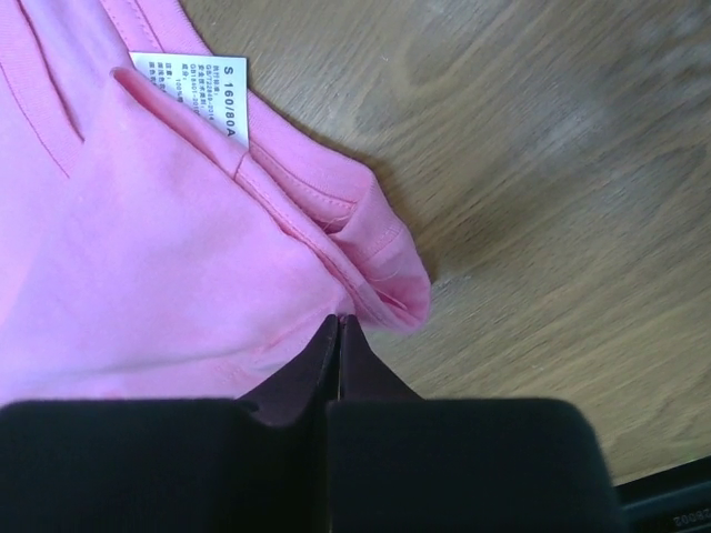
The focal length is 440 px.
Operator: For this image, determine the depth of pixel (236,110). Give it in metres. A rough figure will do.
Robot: 0.15
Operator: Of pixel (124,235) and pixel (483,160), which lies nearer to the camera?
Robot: pixel (483,160)
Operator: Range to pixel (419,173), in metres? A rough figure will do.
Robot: 0.15
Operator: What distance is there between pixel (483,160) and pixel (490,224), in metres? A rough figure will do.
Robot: 0.02
